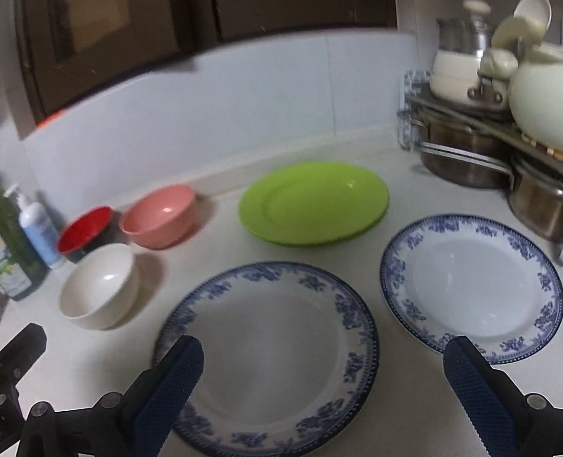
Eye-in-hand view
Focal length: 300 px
Given the point at (x=102, y=127) and the white tabletop at pixel (x=391, y=448), the farther one from the lens is the point at (x=102, y=127).
The distance between the lens and the point at (x=401, y=315) is 24.9 cm.
Depth comparison of the point at (x=213, y=283) and the point at (x=85, y=153): the farther is the point at (x=85, y=153).
The distance separating the point at (x=289, y=6) and the white tabletop at pixel (x=391, y=448) is roughly 63.0 cm.
